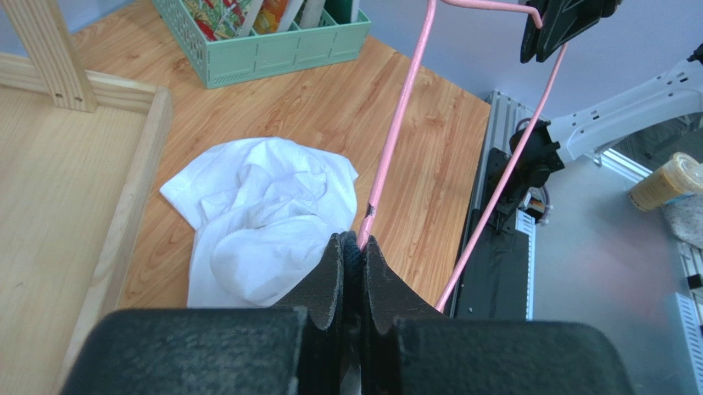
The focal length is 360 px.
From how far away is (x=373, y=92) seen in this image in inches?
28.50

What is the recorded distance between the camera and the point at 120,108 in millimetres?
508

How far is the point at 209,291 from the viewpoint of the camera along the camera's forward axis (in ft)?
1.299

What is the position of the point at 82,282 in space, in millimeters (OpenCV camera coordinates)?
(-302, 90, 388)

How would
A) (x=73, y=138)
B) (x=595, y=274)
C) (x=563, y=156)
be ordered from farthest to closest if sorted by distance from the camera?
(x=595, y=274)
(x=563, y=156)
(x=73, y=138)

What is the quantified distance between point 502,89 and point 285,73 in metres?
0.546

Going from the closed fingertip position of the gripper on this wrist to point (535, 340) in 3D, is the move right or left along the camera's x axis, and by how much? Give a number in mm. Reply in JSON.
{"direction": "right", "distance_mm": 17}

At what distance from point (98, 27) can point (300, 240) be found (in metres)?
0.516

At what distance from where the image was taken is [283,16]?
58.4 cm

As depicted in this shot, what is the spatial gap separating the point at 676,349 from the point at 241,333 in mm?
886

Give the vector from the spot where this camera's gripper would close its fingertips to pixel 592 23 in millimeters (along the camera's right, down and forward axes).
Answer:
(188, -160, 131)

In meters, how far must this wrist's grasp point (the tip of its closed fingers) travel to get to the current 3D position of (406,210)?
0.457

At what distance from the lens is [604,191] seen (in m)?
0.819

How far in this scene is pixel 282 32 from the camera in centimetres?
58.2

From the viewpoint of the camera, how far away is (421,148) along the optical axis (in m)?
0.687

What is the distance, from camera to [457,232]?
2.006 feet

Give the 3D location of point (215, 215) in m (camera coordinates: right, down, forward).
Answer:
(-0.183, 0.019, 0.463)

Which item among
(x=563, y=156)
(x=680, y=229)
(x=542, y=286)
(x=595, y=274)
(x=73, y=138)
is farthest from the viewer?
(x=680, y=229)

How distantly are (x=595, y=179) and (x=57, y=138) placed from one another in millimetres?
1022

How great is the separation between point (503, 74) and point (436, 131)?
282mm

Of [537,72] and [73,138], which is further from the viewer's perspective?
[537,72]

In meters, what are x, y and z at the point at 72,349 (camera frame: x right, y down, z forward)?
(-0.257, 0.135, 0.320)

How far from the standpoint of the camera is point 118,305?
0.394 m

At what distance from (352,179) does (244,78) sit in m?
0.265

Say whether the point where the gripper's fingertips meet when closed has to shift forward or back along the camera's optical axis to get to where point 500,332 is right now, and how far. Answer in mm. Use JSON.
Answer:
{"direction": "back", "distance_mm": 116}

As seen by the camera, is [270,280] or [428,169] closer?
[270,280]

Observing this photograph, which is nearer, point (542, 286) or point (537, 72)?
point (542, 286)
